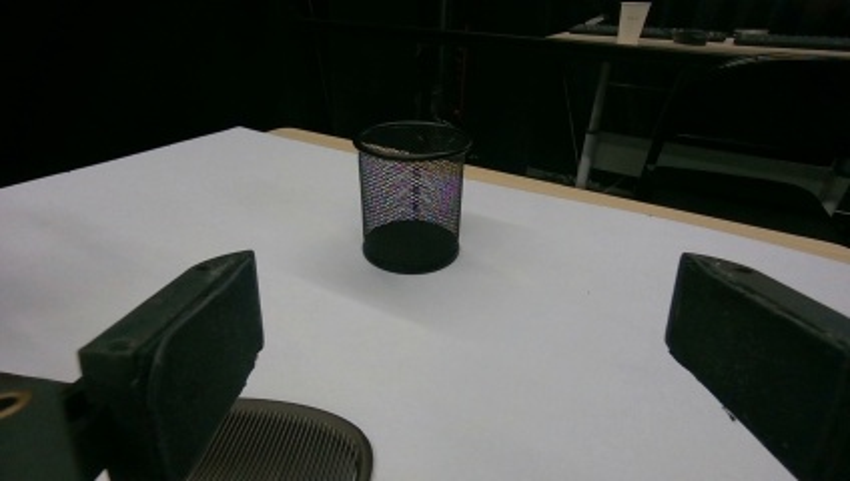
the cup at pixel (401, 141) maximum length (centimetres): 12.6
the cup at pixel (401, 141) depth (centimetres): 36.0
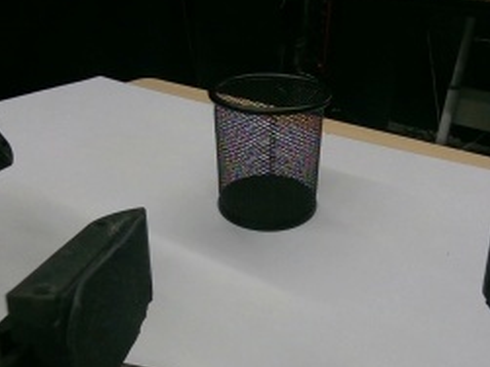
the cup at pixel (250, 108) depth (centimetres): 27.6
